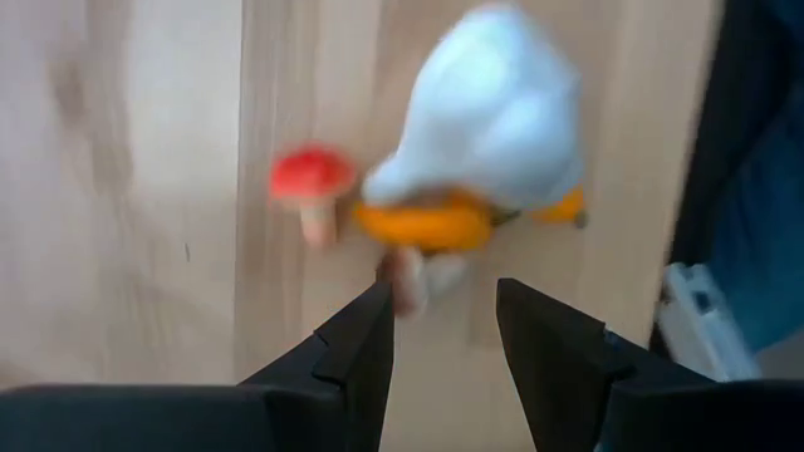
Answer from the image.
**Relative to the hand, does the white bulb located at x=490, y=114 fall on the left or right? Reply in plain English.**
Right for the white bulb located at x=490, y=114.

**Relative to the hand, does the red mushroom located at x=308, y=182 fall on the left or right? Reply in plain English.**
Left for the red mushroom located at x=308, y=182.

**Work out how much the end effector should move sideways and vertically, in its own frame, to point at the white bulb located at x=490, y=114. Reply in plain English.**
Move 1.2 cm right and 4.7 cm up.

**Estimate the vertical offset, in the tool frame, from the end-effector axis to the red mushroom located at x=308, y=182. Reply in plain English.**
Move the gripper 2.5 cm up.

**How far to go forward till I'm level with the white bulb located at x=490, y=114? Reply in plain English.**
Approximately 1.4 cm.

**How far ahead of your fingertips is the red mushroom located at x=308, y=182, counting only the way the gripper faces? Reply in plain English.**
Around 3.2 cm forward.

